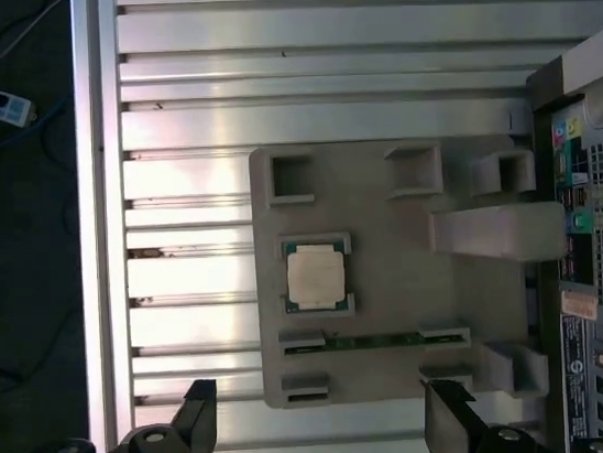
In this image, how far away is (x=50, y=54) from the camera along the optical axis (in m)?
1.115

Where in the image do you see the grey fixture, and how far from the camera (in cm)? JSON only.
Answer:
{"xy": [384, 251], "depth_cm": 34.7}

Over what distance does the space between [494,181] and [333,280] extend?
0.137 m

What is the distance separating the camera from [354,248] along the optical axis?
34.6 centimetres

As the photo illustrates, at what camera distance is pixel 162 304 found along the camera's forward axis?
0.349 meters

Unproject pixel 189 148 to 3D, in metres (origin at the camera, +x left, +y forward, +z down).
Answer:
(0.090, 0.349, -0.063)

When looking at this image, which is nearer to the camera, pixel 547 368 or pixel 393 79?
pixel 547 368

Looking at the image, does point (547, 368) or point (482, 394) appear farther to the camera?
point (482, 394)

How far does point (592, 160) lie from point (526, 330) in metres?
0.140

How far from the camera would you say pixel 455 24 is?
0.356 m

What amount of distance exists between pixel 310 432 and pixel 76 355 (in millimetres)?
980

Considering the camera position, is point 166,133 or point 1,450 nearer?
point 166,133

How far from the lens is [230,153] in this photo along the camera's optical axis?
35.0cm

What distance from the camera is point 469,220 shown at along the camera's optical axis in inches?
10.84

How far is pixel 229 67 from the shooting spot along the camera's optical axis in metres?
0.350

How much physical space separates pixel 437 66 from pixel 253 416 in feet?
1.052

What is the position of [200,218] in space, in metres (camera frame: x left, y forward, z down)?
(0.081, 0.349, -0.006)

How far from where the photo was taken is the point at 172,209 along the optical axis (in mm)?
348
